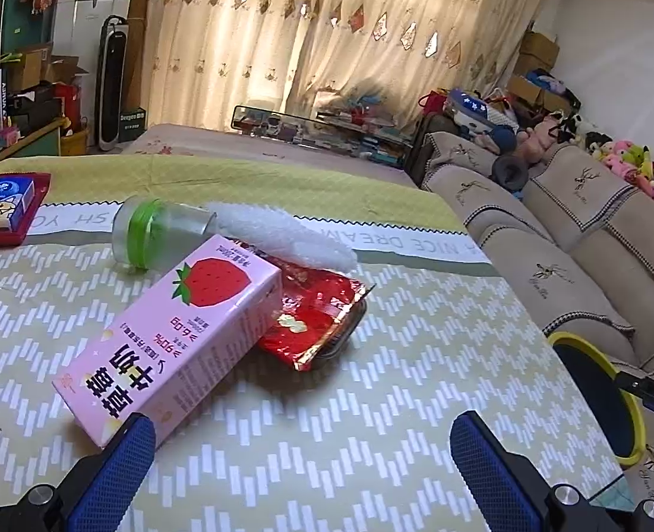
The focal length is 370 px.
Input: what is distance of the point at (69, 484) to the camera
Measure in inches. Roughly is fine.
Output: 2
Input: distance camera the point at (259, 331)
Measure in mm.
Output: 196
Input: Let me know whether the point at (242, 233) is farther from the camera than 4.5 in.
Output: Yep.
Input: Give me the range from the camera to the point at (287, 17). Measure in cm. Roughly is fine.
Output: 227
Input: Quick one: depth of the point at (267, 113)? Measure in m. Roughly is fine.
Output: 2.51
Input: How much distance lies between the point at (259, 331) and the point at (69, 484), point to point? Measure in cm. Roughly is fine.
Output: 14
